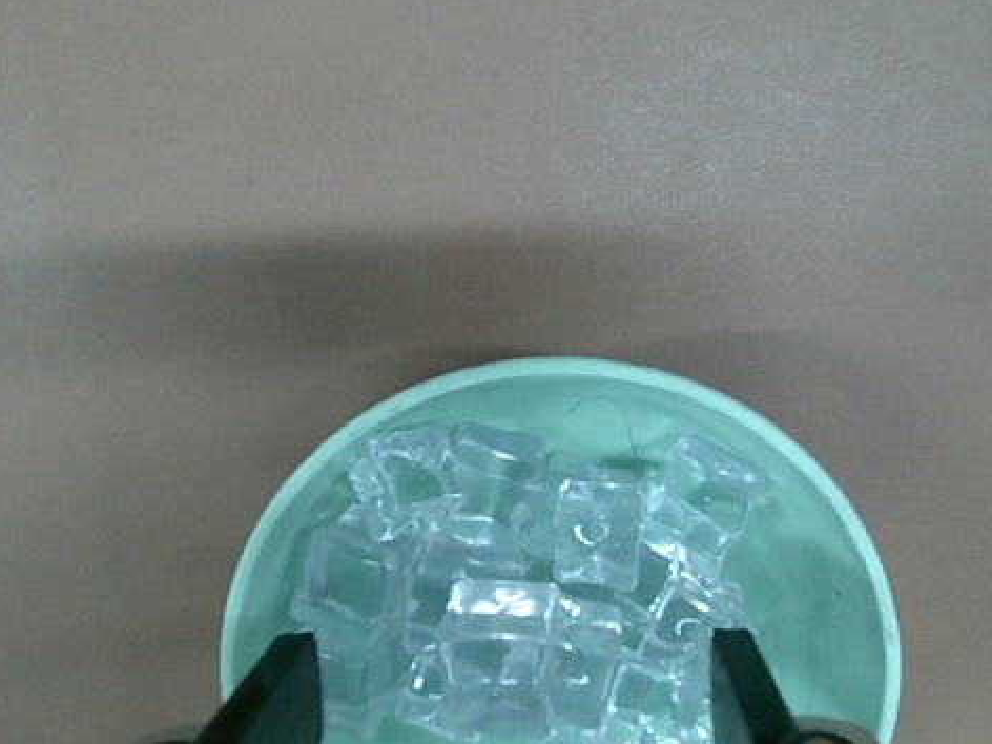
Is the ice cube @ 349,591 more than 0.04 metres wide, edge to edge? Answer yes or no.
Answer: No
Find the distance between the ice cube @ 349,591 and the camera. Use m.
Answer: 0.186
